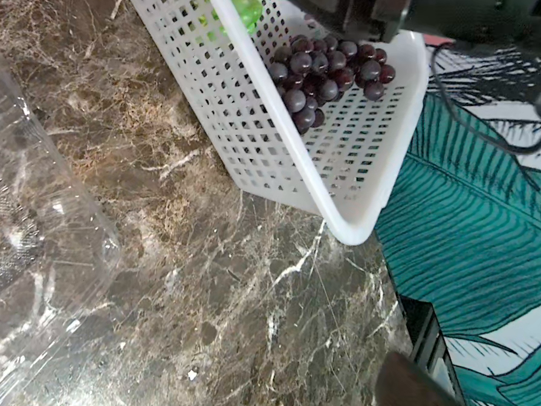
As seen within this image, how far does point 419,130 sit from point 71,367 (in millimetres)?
471

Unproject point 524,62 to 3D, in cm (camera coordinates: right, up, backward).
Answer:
(25.0, 13.9, -47.1)

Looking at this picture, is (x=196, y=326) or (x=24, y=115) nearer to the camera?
(x=24, y=115)

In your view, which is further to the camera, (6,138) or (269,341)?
(269,341)

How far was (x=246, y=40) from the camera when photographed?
0.733 feet

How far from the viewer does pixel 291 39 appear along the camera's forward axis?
0.403 m

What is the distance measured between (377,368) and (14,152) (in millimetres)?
462

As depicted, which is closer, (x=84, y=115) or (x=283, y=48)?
(x=84, y=115)

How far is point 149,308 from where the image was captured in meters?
0.286

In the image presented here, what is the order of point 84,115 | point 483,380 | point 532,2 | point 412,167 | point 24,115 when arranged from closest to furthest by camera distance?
point 532,2
point 24,115
point 84,115
point 412,167
point 483,380

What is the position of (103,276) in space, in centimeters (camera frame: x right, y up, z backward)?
(-11.0, -4.6, -25.8)

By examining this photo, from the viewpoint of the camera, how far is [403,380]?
10.1cm

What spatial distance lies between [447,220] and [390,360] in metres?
0.528

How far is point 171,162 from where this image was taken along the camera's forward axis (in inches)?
12.14

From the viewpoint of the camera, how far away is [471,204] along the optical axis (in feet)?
1.878

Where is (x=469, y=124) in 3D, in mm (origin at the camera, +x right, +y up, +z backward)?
(220, 89, -528)

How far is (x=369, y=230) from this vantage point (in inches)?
12.13

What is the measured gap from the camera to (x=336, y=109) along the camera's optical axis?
1.371 ft

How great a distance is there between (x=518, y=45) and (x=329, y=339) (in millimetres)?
328

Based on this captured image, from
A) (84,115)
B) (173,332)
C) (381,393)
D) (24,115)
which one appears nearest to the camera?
(381,393)

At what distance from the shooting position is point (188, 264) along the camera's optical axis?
0.317 m

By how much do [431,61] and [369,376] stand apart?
34.0 cm

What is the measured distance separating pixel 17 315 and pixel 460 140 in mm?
503
